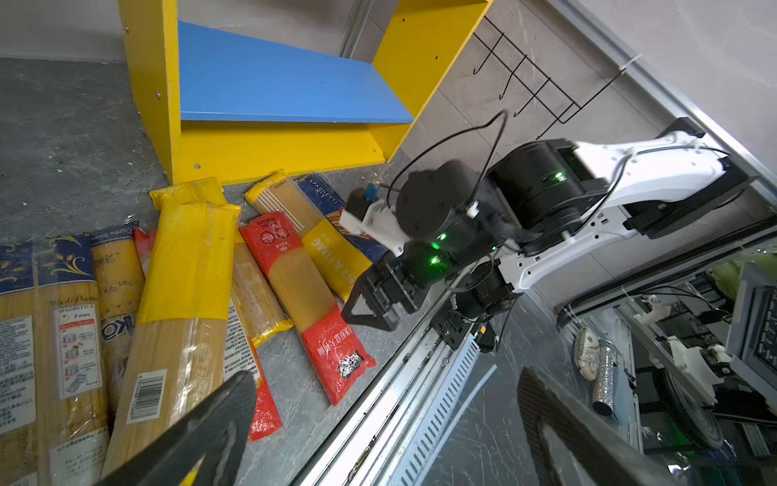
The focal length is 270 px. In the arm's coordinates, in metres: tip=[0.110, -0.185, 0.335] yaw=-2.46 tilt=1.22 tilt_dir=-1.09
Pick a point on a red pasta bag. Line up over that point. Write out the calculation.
Red pasta bag: at (341, 360)
Going straight down, the gripper lands at: (249, 451)
Error right in the image ≈ 0.087 m
Error up in the image ≈ 0.095 m
Image right, in the arm's axes = (cos(yaw), sin(yaw)) = (cos(-2.46), sin(-2.46)) = (-0.777, -0.630)
Image up, in the arm's axes = (-sin(yaw), cos(yaw)) = (0.630, -0.777)
Move = error right × image right + error up × image up = 0.087 × (-0.777, -0.630) + 0.095 × (0.630, -0.777) = (-0.008, -0.129) m
Goal = tip + move = (0.110, -0.185) + (-0.008, -0.129) = (0.102, -0.314) m
Length of the move = √((-0.008)² + (-0.129)²) = 0.129 m
Lined up before the move (within 0.02 m)? 0.129 ≥ 0.02, so no
